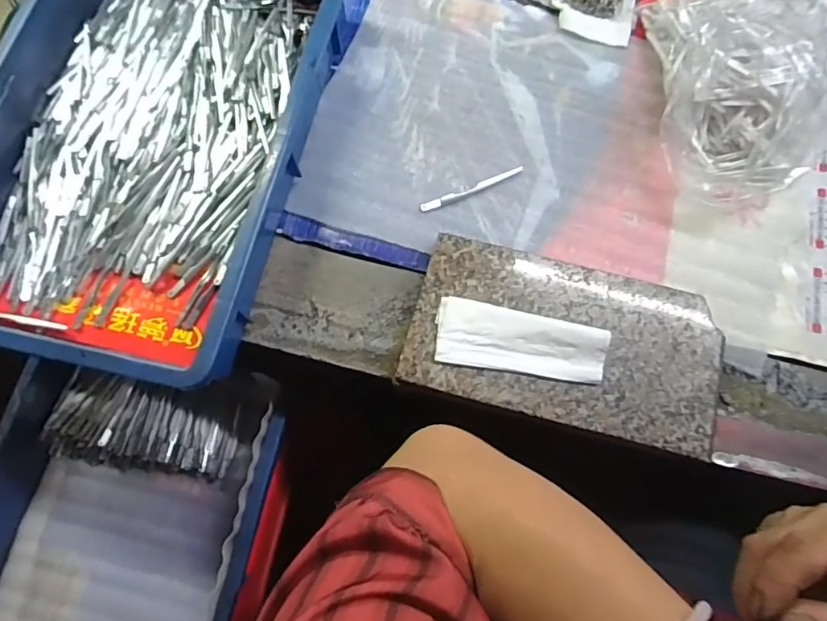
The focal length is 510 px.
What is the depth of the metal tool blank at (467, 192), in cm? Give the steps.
Edge pixels: (419, 210), (523, 170)
Actual span ≈ 10.5 cm
Apparent span = sqrt((523 - 419)^2 + (210 - 170)^2) = 111 px
Depth = focal length * actual span / apparent span = 510 * 10.5 / 111 = 48.2 cm
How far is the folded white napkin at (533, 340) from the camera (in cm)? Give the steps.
Edge pixels: (435, 321), (607, 350)
Actual span ≈ 13.7 cm
Apparent span = sqrt((607 - 435)^2 + (350 - 321)^2) = 174 px
Depth = focal length * actual span / apparent span = 510 * 13.7 / 174 = 40.2 cm
